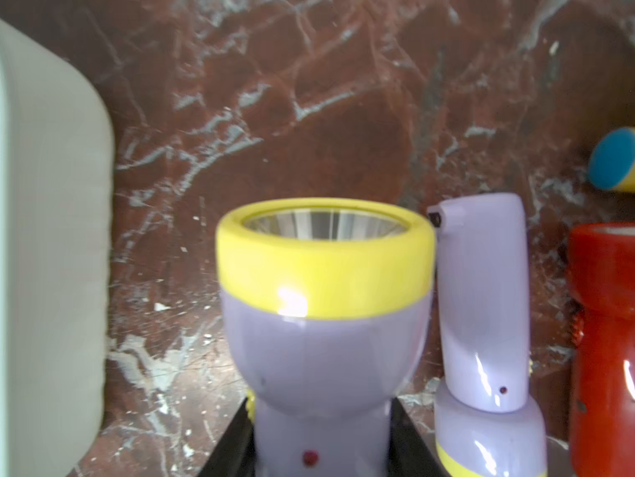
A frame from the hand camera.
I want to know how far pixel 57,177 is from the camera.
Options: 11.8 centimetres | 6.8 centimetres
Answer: 11.8 centimetres
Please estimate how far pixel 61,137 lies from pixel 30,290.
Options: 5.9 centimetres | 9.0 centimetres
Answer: 5.9 centimetres
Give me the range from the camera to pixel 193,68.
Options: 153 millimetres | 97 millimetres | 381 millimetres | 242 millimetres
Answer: 153 millimetres
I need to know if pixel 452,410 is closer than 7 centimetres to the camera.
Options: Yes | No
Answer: No
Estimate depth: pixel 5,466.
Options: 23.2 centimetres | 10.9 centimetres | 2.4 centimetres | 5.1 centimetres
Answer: 10.9 centimetres
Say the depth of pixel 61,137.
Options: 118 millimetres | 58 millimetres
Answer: 118 millimetres
